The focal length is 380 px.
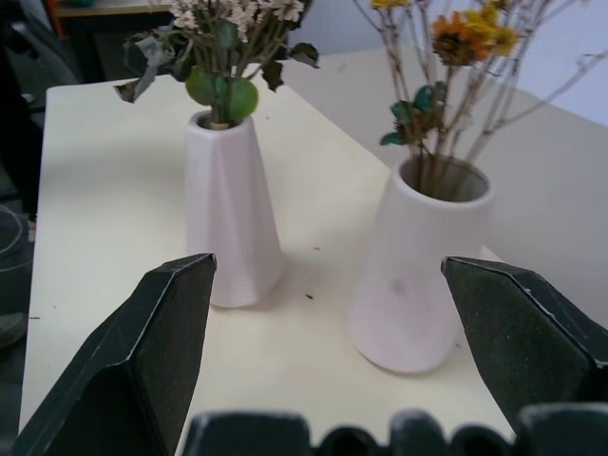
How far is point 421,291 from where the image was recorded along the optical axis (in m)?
0.211

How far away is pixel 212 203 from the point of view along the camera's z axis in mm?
242

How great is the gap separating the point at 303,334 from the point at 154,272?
0.221m

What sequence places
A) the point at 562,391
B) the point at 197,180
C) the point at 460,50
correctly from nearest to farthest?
the point at 562,391 → the point at 460,50 → the point at 197,180

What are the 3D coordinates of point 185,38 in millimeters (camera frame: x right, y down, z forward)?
(-65, -107, 211)

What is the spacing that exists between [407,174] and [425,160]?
1.3 centimetres

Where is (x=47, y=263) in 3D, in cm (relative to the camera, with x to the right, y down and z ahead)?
(-22.7, 3.3, 33.4)

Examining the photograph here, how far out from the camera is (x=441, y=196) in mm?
221

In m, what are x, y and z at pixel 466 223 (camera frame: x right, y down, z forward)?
(0.085, -0.002, 0.191)

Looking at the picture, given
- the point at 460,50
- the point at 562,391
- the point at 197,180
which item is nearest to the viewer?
the point at 562,391

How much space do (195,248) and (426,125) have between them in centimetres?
17.0

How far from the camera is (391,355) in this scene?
0.794 feet

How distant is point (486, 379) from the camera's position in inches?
3.32

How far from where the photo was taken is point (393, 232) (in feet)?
0.657

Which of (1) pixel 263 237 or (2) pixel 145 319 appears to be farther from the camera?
(1) pixel 263 237

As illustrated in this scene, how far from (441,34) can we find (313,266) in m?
0.209

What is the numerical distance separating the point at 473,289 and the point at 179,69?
19.8 centimetres

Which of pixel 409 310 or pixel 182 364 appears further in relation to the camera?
pixel 409 310

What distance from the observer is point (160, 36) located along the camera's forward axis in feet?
0.673

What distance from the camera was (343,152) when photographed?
0.505 metres

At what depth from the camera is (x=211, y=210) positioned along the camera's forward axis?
24.4 cm

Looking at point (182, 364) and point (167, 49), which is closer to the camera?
point (182, 364)

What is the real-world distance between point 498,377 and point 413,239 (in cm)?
11.9
